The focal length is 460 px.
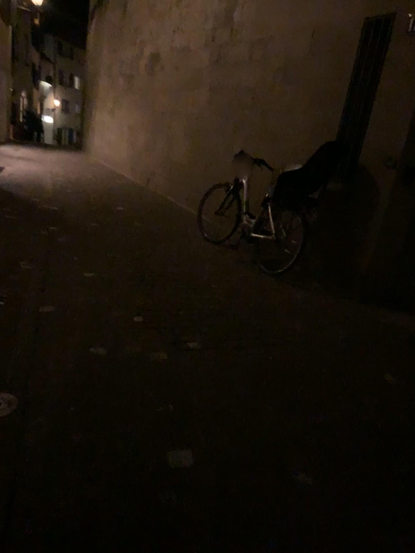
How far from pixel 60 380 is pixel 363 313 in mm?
2463

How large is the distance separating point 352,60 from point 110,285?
2.99 metres

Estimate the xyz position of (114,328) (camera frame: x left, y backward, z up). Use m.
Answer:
(0.60, -3.02, -0.38)

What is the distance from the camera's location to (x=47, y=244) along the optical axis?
14.9 ft

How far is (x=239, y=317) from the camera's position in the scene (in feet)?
11.1

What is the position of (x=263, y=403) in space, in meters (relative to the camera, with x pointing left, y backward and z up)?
(-0.29, -2.37, -0.69)

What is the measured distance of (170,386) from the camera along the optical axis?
2445 millimetres

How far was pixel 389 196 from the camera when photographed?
3777mm

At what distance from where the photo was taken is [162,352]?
2799 millimetres

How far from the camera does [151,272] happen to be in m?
4.12

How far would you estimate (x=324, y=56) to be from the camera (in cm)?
442

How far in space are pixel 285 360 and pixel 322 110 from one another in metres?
2.82

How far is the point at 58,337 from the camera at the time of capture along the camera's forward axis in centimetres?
281

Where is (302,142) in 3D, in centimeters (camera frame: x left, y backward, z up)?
(-100, -479, 133)

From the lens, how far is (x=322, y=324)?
135 inches

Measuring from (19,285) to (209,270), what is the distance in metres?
1.68
